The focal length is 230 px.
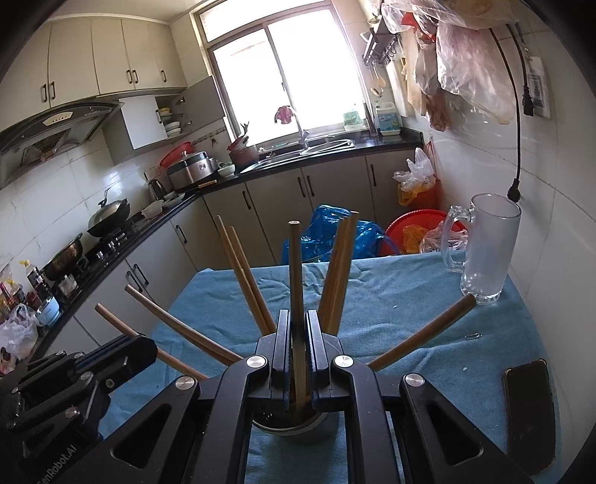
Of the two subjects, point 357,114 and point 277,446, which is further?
point 357,114

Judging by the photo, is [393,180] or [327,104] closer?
[393,180]

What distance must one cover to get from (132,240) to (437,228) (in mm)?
1379

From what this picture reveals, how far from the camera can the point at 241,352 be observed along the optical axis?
1.080ft

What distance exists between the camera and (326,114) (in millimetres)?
1537

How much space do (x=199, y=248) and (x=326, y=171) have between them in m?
0.94

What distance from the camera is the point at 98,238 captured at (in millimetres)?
1092

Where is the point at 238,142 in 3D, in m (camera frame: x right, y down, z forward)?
(-0.413, -0.857, 1.522)

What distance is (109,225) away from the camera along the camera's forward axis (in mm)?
970

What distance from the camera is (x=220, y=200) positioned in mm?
1463

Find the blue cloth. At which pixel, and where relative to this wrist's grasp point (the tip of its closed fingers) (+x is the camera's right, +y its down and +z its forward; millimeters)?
(402, 290), offset (177, 19, 213)

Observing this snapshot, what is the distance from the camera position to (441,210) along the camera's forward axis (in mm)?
931

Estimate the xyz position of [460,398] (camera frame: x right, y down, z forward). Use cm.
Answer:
(19.1, 16.3, 17.1)

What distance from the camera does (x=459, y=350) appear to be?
0.22 meters

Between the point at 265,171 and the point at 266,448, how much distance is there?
4.351 ft

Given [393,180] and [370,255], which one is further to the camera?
[393,180]

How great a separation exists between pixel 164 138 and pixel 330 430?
1.93 meters

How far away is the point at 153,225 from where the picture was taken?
1.08 m
